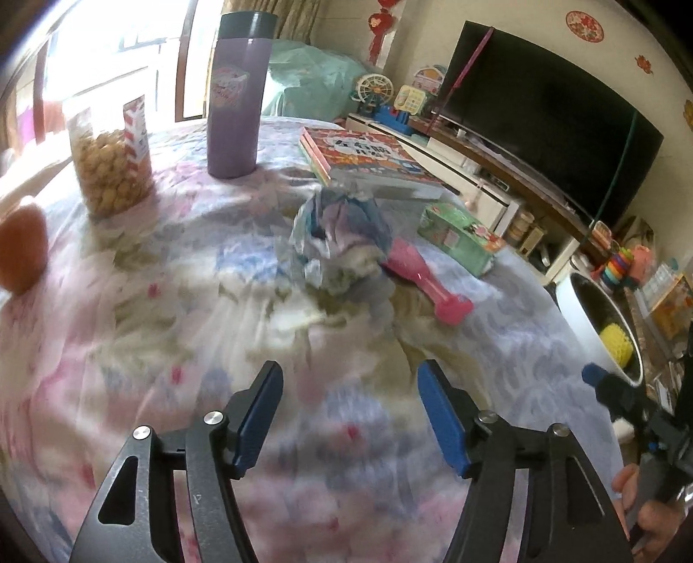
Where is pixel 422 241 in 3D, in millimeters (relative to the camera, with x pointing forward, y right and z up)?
(262, 72, 57)

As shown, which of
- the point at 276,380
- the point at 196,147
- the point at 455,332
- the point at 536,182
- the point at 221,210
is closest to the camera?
the point at 276,380

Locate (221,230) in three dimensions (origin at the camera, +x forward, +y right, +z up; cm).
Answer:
(20.0, -10.8, 5.7)

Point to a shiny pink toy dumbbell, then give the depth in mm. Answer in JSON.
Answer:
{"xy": [427, 282], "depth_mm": 202}

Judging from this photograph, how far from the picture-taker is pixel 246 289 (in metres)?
0.166

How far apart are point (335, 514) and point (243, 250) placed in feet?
0.615

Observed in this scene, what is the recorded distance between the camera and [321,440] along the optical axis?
0.392ft

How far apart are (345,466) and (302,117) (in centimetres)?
164.4

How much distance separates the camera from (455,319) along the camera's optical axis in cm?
18.6

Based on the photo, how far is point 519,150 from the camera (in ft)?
3.310

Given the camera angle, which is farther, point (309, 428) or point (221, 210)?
point (221, 210)

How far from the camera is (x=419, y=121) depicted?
1184mm

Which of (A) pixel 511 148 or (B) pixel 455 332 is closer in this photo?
(B) pixel 455 332

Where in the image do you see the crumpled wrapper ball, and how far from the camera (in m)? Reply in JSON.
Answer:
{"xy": [336, 243], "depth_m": 0.154}

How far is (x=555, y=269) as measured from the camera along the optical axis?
3.361 feet

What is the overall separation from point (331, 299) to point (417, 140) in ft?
4.680

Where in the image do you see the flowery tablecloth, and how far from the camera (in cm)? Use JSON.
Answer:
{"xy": [130, 329], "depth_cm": 12.3}

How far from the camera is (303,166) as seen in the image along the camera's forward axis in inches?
11.90

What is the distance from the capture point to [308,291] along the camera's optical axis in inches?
6.98

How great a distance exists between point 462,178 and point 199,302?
4.326ft
